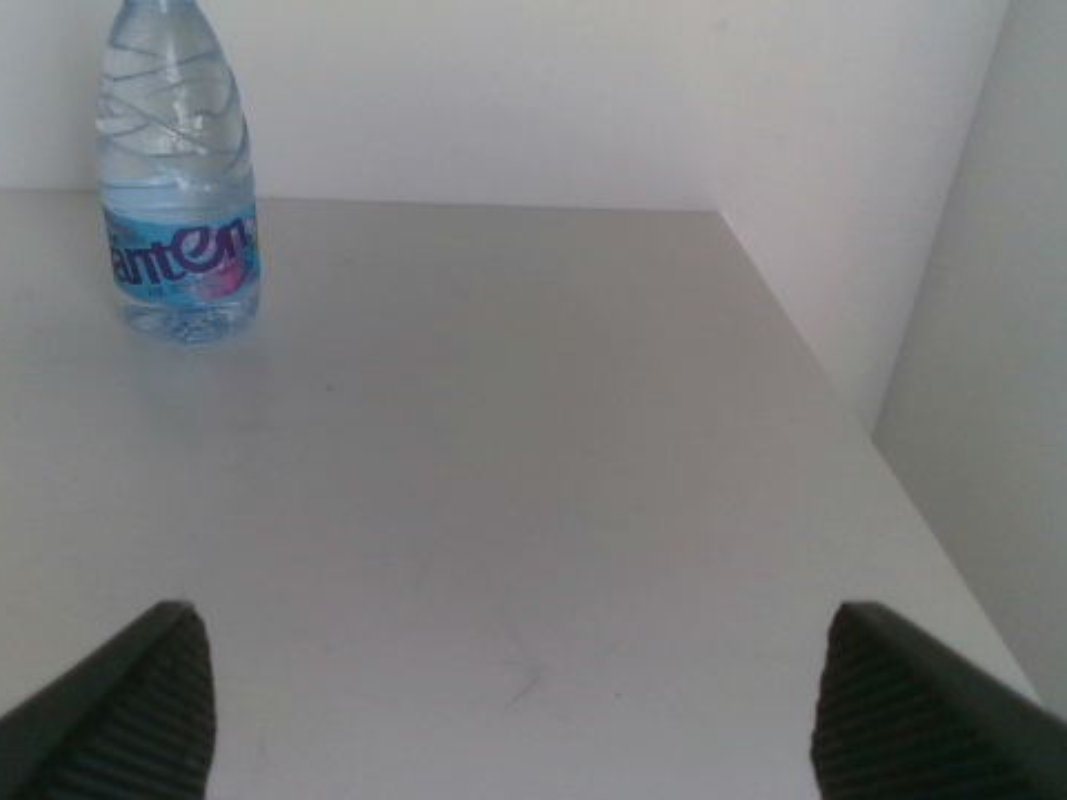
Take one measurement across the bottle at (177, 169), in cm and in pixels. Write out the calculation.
Physical size ≈ 6.4 cm
Opposite edges: (101, 176), (249, 164)
Size in the image = sqrt((249 - 101)^2 + (176 - 164)^2) = 148 px
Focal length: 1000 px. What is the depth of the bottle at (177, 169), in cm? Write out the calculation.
Distance from the camera = focal length * physical size / size in the image = 1000 * 6.4 / 148 = 43.2 cm
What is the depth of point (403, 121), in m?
0.613
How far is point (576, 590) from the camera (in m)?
0.341
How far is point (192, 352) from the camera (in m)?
0.473
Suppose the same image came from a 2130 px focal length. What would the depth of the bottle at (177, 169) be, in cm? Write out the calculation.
Distance from the camera = focal length * physical size / size in the image = 2130 * 6.4 / 148 = 92.1 cm
